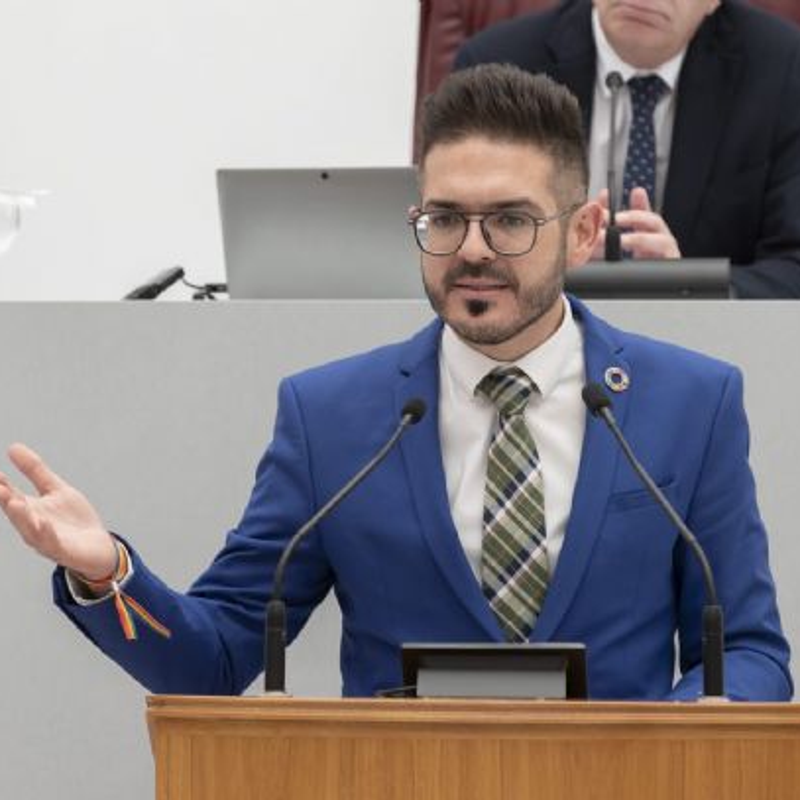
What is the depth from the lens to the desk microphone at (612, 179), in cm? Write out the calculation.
Opposite edges: (614, 71), (614, 261)
Actual size across the view ≈ 33.0 cm
Size in pixels = 261 − 71 = 190 px
Focal length ≈ 4200 px
Distance from the camera = focal length × actual size ÷ size in pixels = 4200 × 33.0 ÷ 190 = 729.5 cm
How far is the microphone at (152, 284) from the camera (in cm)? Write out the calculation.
Opposite edges: (126, 300), (182, 266)
Actual size across the view ≈ 9.8 cm
Size in pixels = √((182 − 126)² + (300 − 266)²) = 66 px
Distance from the camera = focal length × actual size ÷ size in pixels = 4200 × 9.8 ÷ 66 = 623.6 cm
